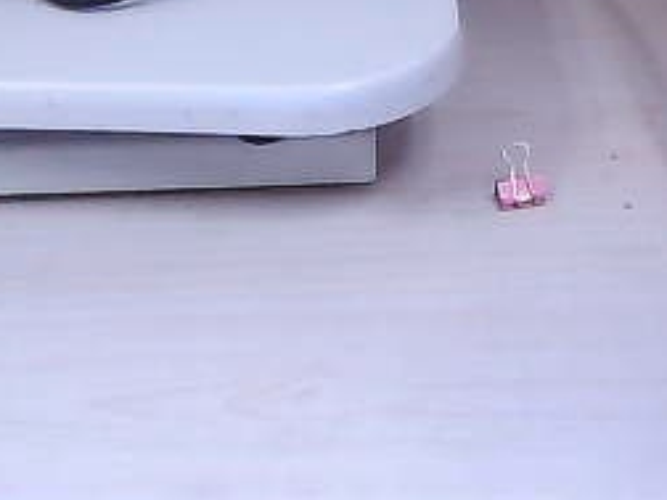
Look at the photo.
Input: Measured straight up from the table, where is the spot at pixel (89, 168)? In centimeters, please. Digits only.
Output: 1.9
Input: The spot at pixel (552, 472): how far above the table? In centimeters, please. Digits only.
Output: 0.0
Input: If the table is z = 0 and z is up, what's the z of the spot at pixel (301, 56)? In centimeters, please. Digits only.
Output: 5.9
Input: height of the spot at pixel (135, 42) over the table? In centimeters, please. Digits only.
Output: 5.9
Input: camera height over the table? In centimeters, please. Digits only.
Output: 22.5
